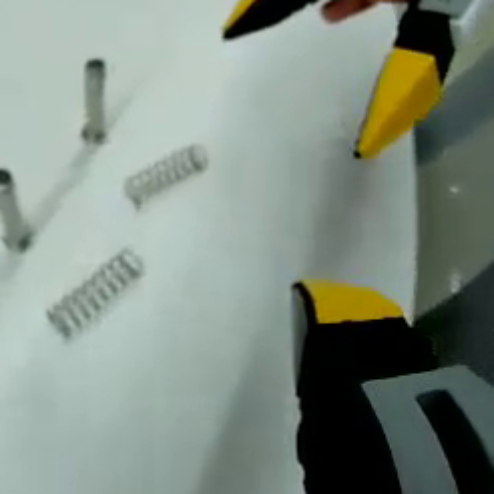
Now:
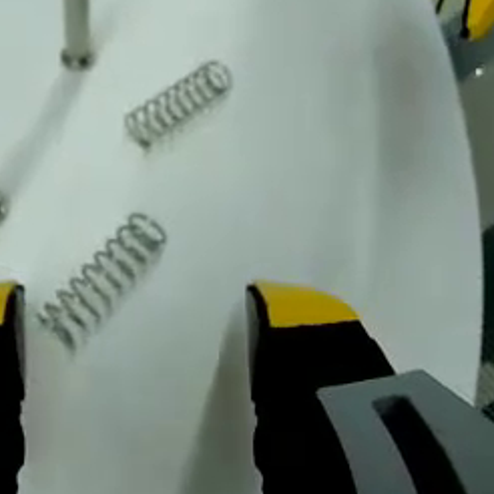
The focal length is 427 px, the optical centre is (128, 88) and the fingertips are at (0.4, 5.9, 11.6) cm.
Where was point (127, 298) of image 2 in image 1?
[112, 308]
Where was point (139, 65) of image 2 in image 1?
[143, 139]
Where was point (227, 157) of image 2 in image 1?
[198, 217]
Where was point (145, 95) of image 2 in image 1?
[141, 166]
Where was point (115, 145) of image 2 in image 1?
[115, 201]
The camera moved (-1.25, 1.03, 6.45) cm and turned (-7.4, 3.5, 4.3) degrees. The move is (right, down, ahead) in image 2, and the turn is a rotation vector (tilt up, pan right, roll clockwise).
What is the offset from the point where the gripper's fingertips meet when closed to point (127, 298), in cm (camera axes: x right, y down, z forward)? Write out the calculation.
Match in image 1: (112, 308)
Lens distortion: too large to triangulate
Depth ≈ 13.5 cm
Right of the camera ≈ 0.0 cm
Down from the camera ≈ 7.3 cm
From the fingertips = (right, down, depth) - fingertips = (0.0, 7.3, 13.5) - (0.4, 5.9, 11.6) = (-0.4, 1.4, 1.9) cm
Between the fingers? no
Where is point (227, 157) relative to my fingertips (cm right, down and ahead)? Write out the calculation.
Match in image 1: (198, 217)
Lens distortion: small
Corrected for the turn = (198, 217) rotated by (7.4, -3.5, -4.3) degrees = (177, 154)
Parallax in x = 177 - 227 = -50 px
Pixels from centre = 177 - 128 = 49 px
Depth = (focal length · move right - pixels from centre · move ahead) / parallax = (427 · (-1.25) - 49 · 6.45) / (-50) = (-533.75 - 316.05) / (-50) = -849.8 / (-50) = 17.0 cm
Right of the camera ≈ 4.1 cm
Down from the camera ≈ 2.9 cm
From the fingertips = (right, down, depth) - fingertips = (4.1, 2.9, 17.0) - (0.4, 5.9, 11.6) = (3.7, -3.0, 5.4) cm
Between the fingers? no
